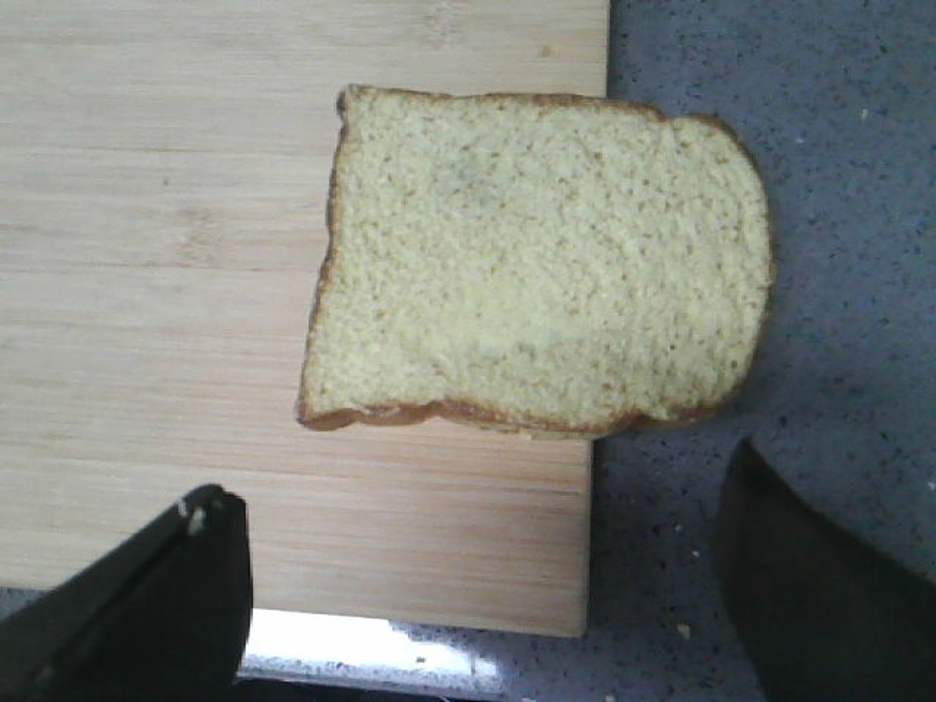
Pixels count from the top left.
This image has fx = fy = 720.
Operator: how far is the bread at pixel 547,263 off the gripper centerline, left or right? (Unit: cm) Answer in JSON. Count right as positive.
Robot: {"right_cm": 2.2}
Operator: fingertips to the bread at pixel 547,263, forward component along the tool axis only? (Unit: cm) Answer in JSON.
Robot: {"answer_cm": 12.0}
